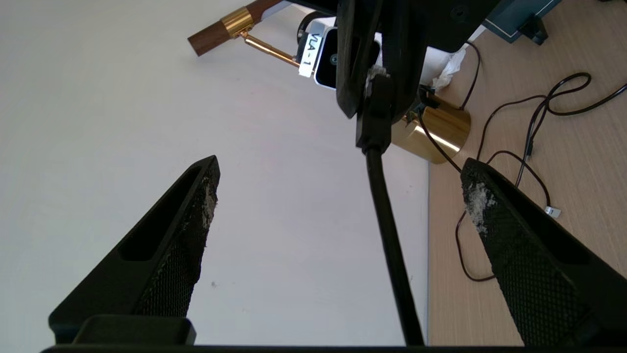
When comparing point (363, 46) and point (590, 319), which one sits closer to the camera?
point (590, 319)

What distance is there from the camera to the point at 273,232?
0.470m

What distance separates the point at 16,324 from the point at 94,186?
16.4cm

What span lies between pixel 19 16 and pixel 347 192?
0.575m

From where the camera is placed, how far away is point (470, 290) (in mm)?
438

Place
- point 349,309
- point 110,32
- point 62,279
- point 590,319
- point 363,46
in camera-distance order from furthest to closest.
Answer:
1. point 110,32
2. point 349,309
3. point 62,279
4. point 363,46
5. point 590,319

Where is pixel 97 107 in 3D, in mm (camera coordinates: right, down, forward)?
(-309, -105, 467)

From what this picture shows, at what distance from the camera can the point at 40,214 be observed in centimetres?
37.7

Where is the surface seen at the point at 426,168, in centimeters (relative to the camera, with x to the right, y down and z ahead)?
(23.8, -2.2, 65.5)

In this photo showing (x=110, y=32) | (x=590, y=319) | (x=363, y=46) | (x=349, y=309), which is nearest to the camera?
(x=590, y=319)

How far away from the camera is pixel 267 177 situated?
1.679ft

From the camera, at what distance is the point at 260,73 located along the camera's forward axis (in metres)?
0.624

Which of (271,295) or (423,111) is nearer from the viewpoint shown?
(271,295)

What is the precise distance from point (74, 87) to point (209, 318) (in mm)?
384

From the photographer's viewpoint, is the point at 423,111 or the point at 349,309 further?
the point at 423,111

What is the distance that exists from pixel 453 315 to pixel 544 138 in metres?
0.273

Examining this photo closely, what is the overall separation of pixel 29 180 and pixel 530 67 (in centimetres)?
72.2

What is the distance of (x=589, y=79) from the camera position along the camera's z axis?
1.304ft

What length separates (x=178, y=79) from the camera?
0.545 meters

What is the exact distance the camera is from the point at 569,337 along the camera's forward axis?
62 mm

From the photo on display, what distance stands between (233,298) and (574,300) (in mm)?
397

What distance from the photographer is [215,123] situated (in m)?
0.529

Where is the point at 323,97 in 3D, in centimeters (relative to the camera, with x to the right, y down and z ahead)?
(2.7, -16.8, 65.7)
